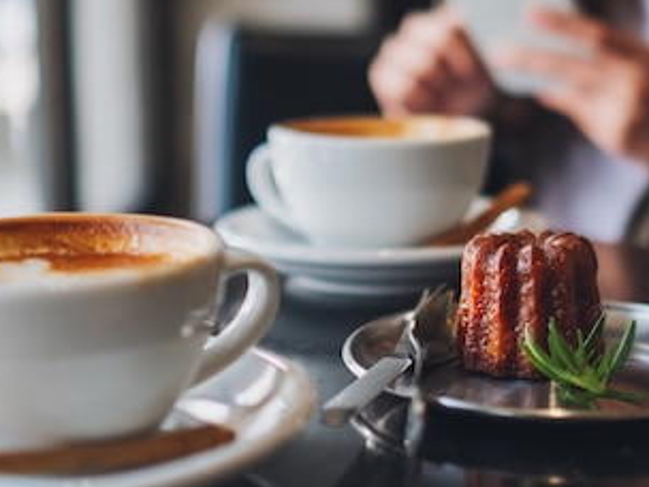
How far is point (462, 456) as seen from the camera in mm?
482

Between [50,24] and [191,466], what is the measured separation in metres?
1.68

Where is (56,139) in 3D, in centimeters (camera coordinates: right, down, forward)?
(-42, -16, 200)

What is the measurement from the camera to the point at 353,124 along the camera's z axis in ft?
2.87

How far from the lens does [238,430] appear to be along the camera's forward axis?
1.45 ft

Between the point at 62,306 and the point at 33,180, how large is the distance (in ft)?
5.57

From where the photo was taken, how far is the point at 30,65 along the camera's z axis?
78.4 inches

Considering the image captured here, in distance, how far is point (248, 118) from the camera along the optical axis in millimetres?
1379

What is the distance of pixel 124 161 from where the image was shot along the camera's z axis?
96.3 inches

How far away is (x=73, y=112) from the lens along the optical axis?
2043mm

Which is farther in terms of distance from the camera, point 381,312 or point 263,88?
point 263,88

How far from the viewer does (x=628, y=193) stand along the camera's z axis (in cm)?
141

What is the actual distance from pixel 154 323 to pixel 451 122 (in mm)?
471

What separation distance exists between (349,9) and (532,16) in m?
1.44

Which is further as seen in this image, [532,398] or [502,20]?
[502,20]

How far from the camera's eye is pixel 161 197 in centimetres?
252

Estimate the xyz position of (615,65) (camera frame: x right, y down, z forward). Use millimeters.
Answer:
(241, -147, 1058)

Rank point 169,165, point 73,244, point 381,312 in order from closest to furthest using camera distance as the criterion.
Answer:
1. point 73,244
2. point 381,312
3. point 169,165

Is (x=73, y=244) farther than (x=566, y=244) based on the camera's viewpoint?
No

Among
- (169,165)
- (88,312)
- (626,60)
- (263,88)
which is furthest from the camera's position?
(169,165)

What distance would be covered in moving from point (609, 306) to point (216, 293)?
11.0 inches

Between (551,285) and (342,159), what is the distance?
204 mm

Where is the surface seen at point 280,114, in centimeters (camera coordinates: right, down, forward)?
(-5, -14, 138)
